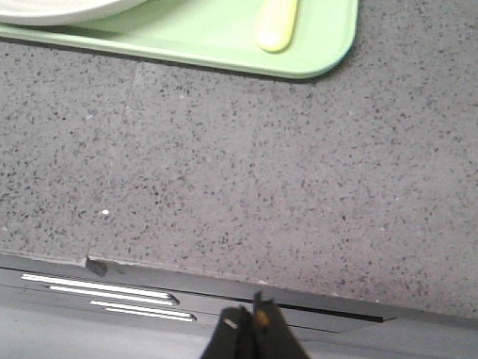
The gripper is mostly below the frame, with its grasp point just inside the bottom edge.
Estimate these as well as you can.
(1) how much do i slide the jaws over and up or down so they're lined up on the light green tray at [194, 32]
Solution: 3.5 cm left; 7.6 cm up
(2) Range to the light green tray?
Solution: roughly 29.4 cm
